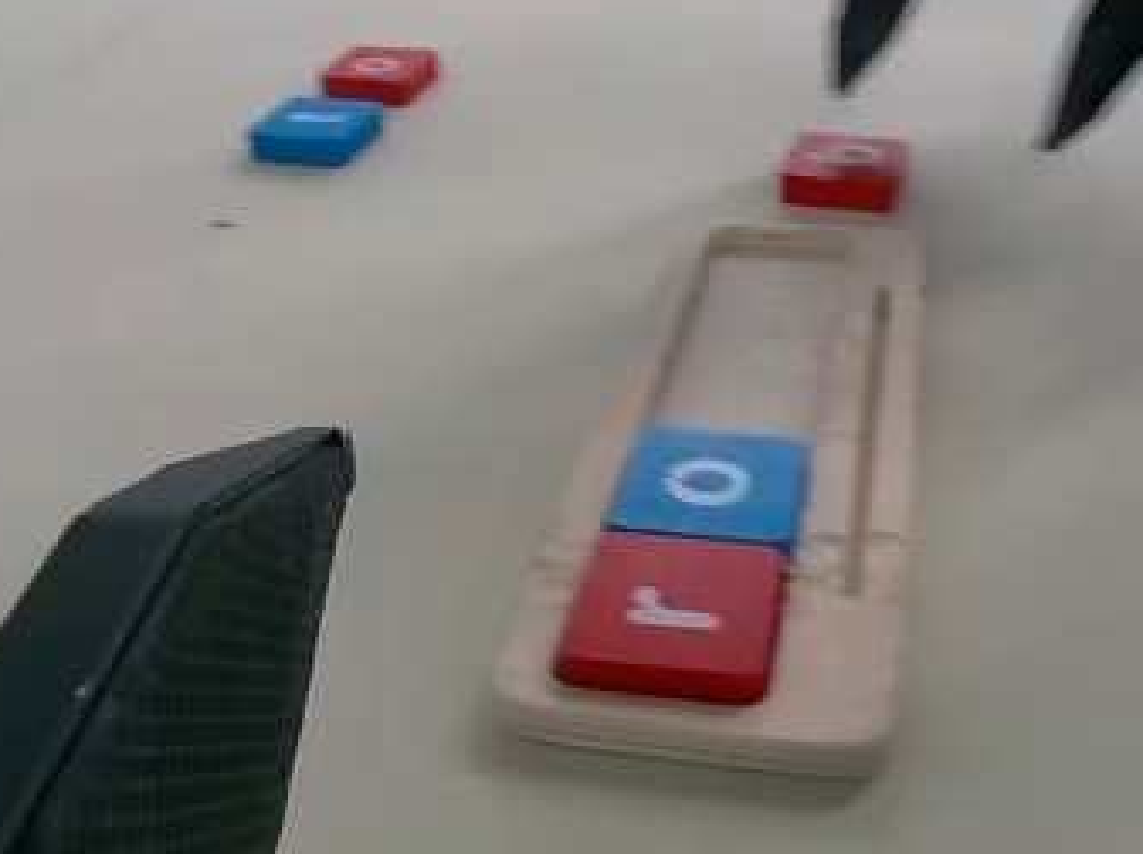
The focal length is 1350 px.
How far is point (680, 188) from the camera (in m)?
0.39
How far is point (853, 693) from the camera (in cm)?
21.1
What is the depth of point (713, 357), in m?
0.29
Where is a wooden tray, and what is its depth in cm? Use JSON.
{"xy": [761, 333], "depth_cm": 30.3}
